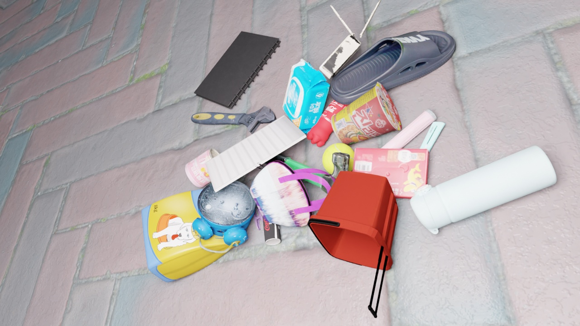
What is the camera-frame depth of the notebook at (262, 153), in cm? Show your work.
Opposite edges: (209, 178), (296, 126)
Physical span across the view ≈ 21.5 cm
Span in pixels = sqrt((296 - 209)^2 + (178 - 126)^2) = 101 px
Focal length ≈ 420 px
Depth = focal length * physical span / span in pixels = 420 * 21.5 / 101 = 89.4 cm
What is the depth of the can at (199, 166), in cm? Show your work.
Opposite edges: (186, 175), (219, 153)
Physical span across the view ≈ 9.3 cm
Span in pixels = sqrt((219 - 186)^2 + (175 - 153)^2) = 40 px
Depth = focal length * physical span / span in pixels = 420 * 9.3 / 40 = 97.7 cm
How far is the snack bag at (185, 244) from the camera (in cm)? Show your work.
Opposite edges: (147, 264), (248, 224)
Physical span across the view ≈ 23.4 cm
Span in pixels = sqrt((248 - 147)^2 + (264 - 224)^2) = 109 px
Depth = focal length * physical span / span in pixels = 420 * 23.4 / 109 = 90.2 cm
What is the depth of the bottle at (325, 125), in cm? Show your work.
Opposite edges: (340, 103), (312, 143)
Physical span across the view ≈ 10.5 cm
Span in pixels = sqrt((340 - 312)^2 + (143 - 103)^2) = 49 px
Depth = focal length * physical span / span in pixels = 420 * 10.5 / 49 = 90.0 cm
